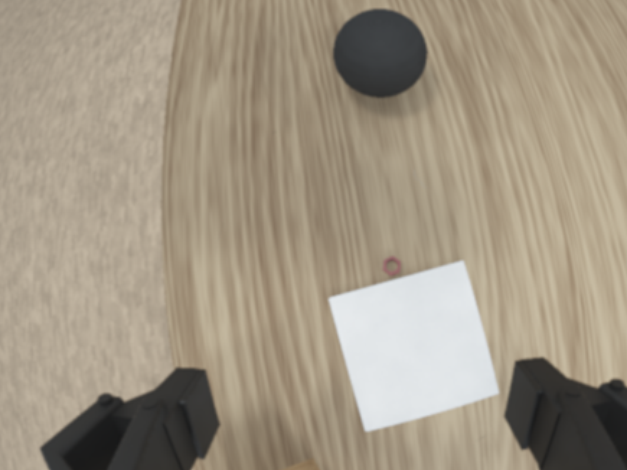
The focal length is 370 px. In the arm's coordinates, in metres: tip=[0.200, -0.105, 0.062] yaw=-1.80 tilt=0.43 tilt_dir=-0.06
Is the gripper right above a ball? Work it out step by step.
Ball: pixel (379, 52)
Where the gripper would land: (373, 363)
Gap right in the picture ≈ 0.011 m
Gap up in the picture ≈ 0.162 m
Picture right, in the arm's axes = (cos(yaw), sin(yaw)) = (cos(-1.80), sin(-1.80)) = (-0.227, -0.974)
Picture up, in the arm's axes = (-sin(yaw), cos(yaw)) = (0.974, -0.227)
Move = gap right · picture right + gap up · picture up = 0.011 · (-0.227, -0.974) + 0.162 · (0.974, -0.227) = (0.155, -0.047) m
Goal = tip + move = (0.200, -0.105) + (0.155, -0.047) = (0.355, -0.152) m
Length of the move = √(0.155² + (-0.047)²) = 0.162 m
Lined up (within 0.02 m)? 0.162 ≥ 0.02, so no
